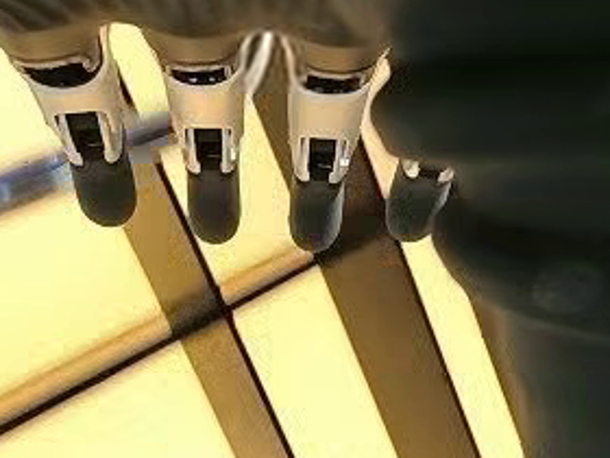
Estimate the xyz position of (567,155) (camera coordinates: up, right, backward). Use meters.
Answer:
(0.005, 0.021, -0.060)

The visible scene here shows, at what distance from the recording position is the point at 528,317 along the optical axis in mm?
65

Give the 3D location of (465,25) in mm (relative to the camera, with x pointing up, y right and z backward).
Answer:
(16, 13, -61)

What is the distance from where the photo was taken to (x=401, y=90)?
2.68 inches

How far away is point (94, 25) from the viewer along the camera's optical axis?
102 millimetres

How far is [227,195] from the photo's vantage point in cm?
18.8

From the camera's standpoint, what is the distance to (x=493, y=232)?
0.066m

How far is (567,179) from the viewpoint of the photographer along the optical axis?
0.198 ft

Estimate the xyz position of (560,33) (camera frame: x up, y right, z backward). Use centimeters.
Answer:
(1.4, 1.9, -5.7)

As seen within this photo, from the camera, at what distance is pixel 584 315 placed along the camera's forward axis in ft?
0.201

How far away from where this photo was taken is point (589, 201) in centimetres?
6.0

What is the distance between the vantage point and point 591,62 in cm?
5.7
